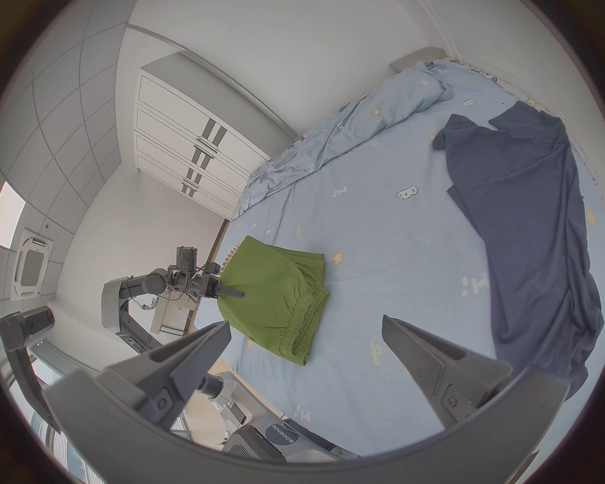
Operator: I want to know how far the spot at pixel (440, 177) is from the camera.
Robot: roughly 29.2 cm
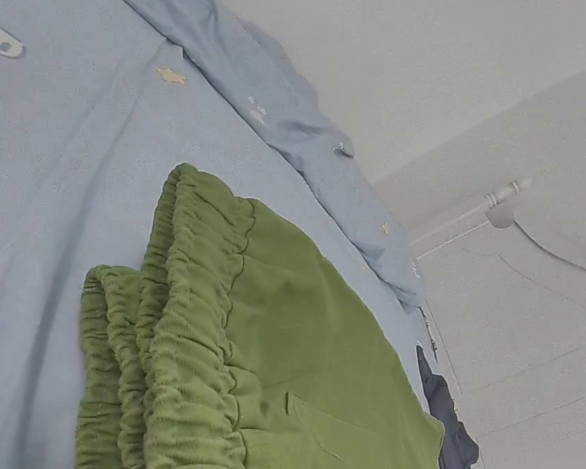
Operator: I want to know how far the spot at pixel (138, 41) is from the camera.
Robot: roughly 31.3 cm
